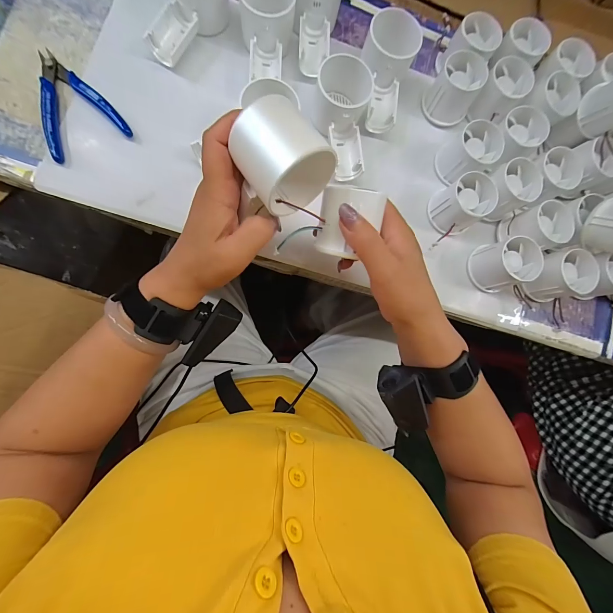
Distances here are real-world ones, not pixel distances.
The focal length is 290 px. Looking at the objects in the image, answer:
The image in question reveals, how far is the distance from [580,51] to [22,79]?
634mm

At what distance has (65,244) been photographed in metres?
0.650

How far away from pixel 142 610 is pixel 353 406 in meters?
0.355

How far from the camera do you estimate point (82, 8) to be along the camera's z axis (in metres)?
0.325

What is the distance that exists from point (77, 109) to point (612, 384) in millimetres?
913

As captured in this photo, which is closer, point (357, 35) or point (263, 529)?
point (263, 529)

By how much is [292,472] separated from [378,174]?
1.084 ft

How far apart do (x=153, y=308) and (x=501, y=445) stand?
340 mm

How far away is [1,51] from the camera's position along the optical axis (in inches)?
12.03

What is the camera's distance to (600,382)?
55.3 centimetres

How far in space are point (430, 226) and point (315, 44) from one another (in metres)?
0.255

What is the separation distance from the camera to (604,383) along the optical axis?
1.796 feet

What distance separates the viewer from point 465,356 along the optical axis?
25.4cm

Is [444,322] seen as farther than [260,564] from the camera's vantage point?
Yes

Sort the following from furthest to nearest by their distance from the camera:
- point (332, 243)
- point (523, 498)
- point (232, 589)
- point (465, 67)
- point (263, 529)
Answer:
point (465, 67) → point (523, 498) → point (332, 243) → point (263, 529) → point (232, 589)

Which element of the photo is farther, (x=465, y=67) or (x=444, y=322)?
(x=465, y=67)

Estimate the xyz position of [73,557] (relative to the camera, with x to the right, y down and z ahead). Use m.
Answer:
(-0.120, 0.130, 0.152)

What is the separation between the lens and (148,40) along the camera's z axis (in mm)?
309

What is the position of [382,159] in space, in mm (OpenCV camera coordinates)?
(93, -180, 359)

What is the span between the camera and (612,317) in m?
0.386

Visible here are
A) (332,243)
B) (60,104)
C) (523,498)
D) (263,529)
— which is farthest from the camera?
(60,104)

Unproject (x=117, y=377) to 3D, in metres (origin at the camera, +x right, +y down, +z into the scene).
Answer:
(-0.163, 0.061, 0.253)

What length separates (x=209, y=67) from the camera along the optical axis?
0.339 metres
